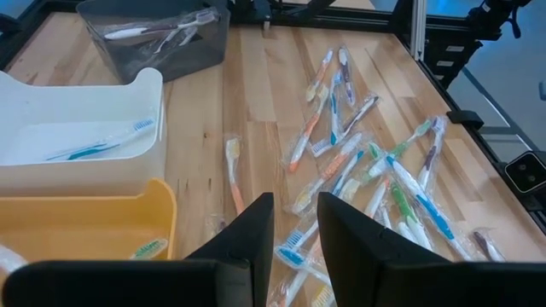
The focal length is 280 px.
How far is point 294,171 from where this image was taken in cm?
35.7

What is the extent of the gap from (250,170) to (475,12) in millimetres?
729

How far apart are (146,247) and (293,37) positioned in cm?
48.9

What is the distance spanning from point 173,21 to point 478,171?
0.514 m

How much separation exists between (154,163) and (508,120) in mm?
2500

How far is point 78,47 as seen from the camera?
46.5cm

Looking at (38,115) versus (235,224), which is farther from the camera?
(38,115)

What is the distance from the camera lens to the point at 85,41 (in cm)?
47.8

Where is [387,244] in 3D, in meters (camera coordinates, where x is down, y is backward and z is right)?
(0.021, -0.065, 0.027)

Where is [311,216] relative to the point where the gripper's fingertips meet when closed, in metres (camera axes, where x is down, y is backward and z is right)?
(0.049, -0.204, 0.032)

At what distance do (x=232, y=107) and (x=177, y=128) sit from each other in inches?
3.41

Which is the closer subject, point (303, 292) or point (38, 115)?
point (303, 292)

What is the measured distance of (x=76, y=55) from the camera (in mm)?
451

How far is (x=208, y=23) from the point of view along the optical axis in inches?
17.79

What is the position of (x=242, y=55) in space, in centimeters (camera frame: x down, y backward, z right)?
(-18.8, -51.2, -5.9)

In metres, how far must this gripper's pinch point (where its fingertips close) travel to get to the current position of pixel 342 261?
0.034

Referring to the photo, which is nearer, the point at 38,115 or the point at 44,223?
the point at 44,223

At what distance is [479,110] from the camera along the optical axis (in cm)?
200.9

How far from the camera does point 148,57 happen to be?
0.416 meters

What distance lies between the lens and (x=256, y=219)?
7.9 cm

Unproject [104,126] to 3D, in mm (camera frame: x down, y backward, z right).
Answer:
(-38, -355, -220)

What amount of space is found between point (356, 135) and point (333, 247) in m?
0.343

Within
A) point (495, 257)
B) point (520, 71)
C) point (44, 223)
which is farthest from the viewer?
point (520, 71)

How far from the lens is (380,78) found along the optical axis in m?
0.518

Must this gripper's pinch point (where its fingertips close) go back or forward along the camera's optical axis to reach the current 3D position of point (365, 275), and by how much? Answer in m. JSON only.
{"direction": "back", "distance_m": 0.044}

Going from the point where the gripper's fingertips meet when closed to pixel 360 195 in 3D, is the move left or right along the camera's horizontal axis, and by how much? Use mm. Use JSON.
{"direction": "right", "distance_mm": 95}

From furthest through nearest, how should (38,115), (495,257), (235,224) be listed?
(38,115)
(495,257)
(235,224)
